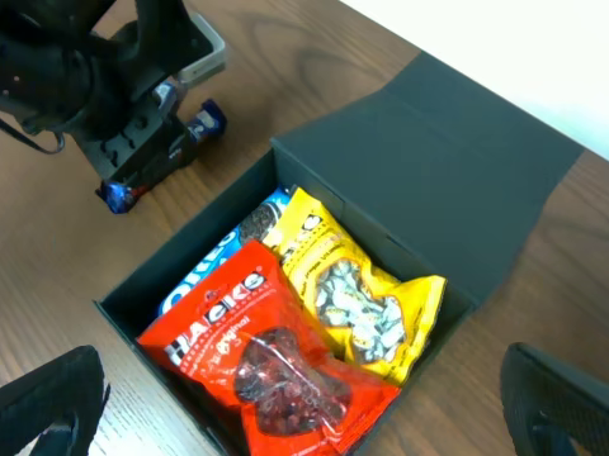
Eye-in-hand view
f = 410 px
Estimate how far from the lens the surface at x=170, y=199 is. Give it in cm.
40.6 centimeters.

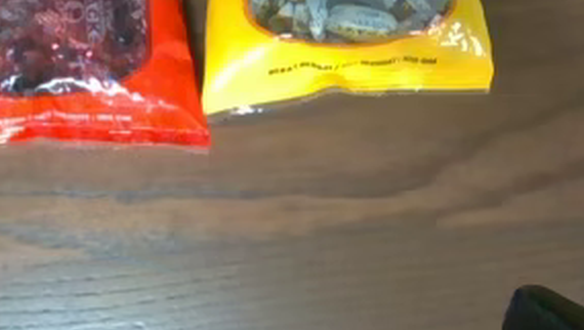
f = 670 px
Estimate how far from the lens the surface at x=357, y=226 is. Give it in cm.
27.5 centimeters.

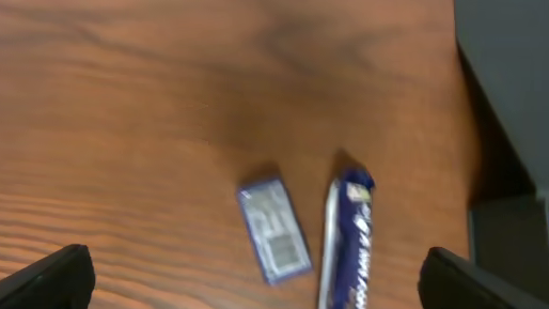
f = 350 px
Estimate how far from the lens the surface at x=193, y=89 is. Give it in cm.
32.4 centimeters.

